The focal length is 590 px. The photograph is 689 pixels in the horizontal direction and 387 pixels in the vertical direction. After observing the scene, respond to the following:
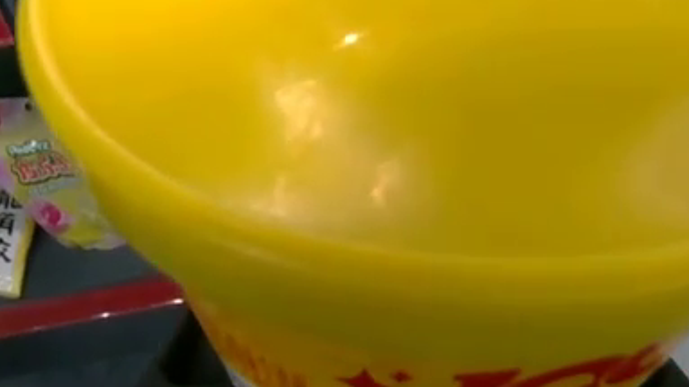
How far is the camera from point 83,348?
1.07m

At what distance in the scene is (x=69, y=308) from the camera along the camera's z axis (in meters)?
0.72

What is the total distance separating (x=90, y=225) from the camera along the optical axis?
698 millimetres

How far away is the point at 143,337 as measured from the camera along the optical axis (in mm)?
1069

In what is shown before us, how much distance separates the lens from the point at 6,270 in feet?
2.31

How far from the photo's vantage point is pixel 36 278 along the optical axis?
0.71 m

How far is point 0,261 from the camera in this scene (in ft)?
2.32

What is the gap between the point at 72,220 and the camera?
2.272ft

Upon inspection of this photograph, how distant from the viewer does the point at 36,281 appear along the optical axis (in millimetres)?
714
